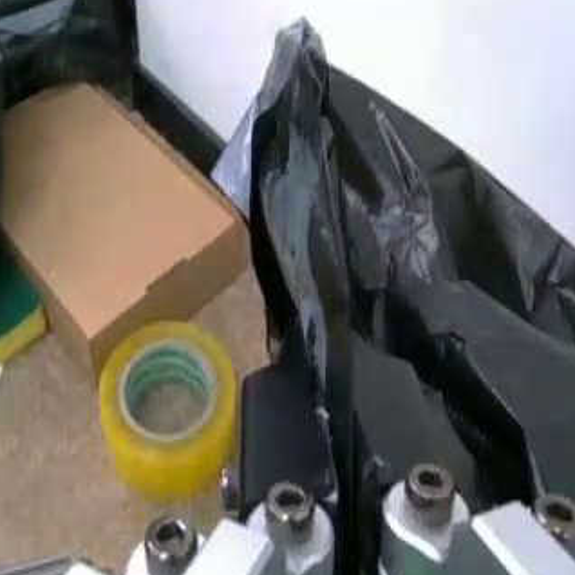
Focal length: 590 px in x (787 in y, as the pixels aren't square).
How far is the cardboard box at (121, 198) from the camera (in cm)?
59.3
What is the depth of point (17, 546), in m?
0.470
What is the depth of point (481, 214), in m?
0.174
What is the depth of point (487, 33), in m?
0.409
